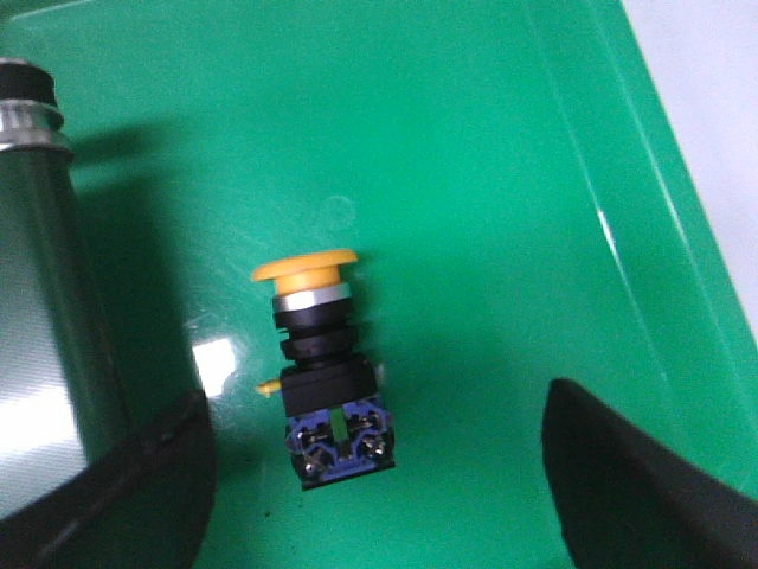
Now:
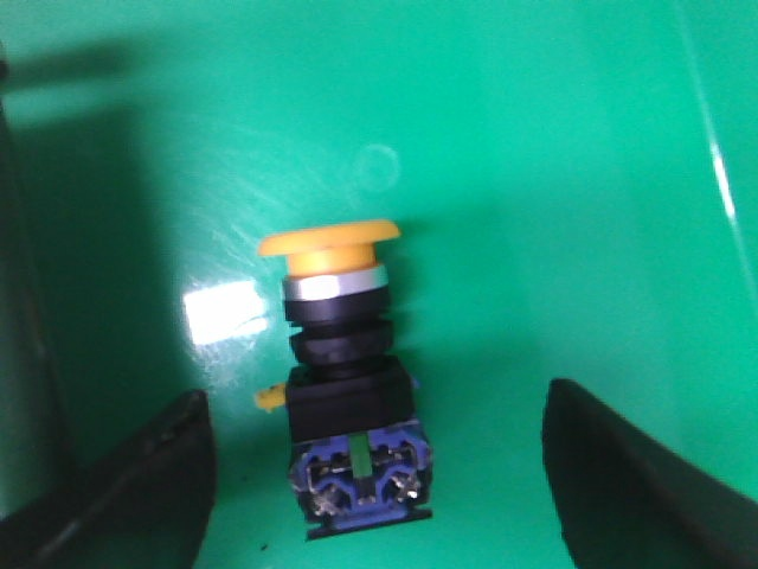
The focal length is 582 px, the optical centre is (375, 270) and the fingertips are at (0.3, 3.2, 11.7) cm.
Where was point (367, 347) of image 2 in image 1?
[339, 343]
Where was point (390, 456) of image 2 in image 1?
[360, 423]
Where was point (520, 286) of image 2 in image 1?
[453, 298]
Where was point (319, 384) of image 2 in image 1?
[304, 373]
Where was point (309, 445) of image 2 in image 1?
[300, 418]
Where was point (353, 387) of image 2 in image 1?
[330, 372]
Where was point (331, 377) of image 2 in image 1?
[313, 367]
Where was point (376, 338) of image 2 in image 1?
[345, 335]
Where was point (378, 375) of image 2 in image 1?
[348, 363]
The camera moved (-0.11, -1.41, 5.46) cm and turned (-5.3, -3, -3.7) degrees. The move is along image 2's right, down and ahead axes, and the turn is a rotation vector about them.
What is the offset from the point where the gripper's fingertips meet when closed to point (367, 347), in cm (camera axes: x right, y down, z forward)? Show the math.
Same point in image 1: (339, 343)
Lens distortion: small
With the camera's turn undone = (339, 343) rotated by (5.3, 3, 3.7) degrees = (367, 287)
Parallax in y = 287 - 347 = -60 px
Pixels from centre = 287 - 270 = 17 px
Depth = (focal length * move down - pixels from centre * move ahead) / parallax = (582 * (-1.41) - 17 * 5.46) / (-60) = (-820.62 - 92.82) / (-60) = -913.44 / (-60) = 15.2 cm
Right of the camera = (x - centre x) * depth / focal length = (367 - 375) * 15.2 / 582 = -0.2 cm
Down from the camera = (y - centre y) * depth / focal length = (347 - 270) * 15.2 / 582 = 2.0 cm
From the fingertips = (right, down, depth) - fingertips = (-0.2, 2.0, 15.2) - (0.3, 3.2, 11.7) = (-0.5, -1.2, 3.5) cm
Between the fingers? no
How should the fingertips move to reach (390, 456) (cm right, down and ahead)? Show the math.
Same point in image 1: (360, 423)
Lens distortion: small
With the camera's turn undone = (360, 423) rotated by (5.3, 3, 3.7) degrees = (383, 366)
Parallax in y = 366 - 456 = -90 px
Pixels from centre = 366 - 270 = 96 px
Depth = (focal length * move down - pixels from centre * move ahead) / parallax = (582 * (-1.41) - 96 * 5.46) / (-90) = (-820.62 - 524.16) / (-90) = -1344.78 / (-90) = 14.9 cm
Right of the camera = (x - centre x) * depth / focal length = (390 - 375) * 14.9 / 582 = 0.4 cm
Down from the camera = (y - centre y) * depth / focal length = (456 - 270) * 14.9 / 582 = 4.8 cm
From the fingertips = (right, down, depth) - fingertips = (0.4, 4.8, 14.9) - (0.3, 3.2, 11.7) = (0.1, 1.6, 3.2) cm
Between the fingers? no
